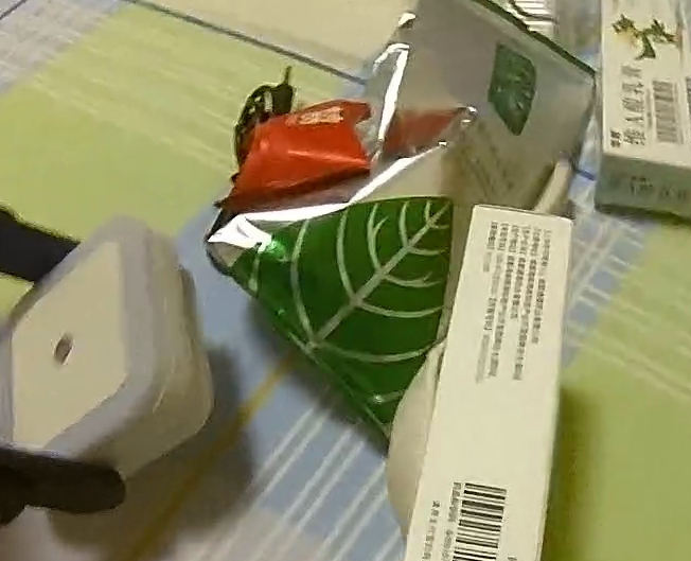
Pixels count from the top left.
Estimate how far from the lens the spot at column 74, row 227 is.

0.300 m.

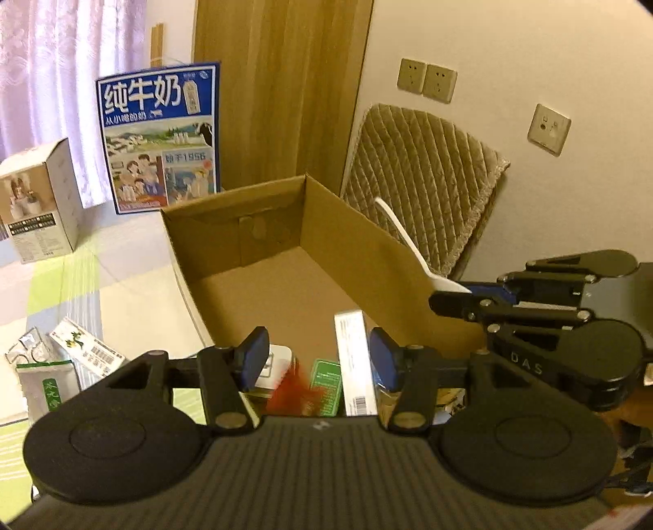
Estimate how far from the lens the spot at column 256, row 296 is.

0.413 m.

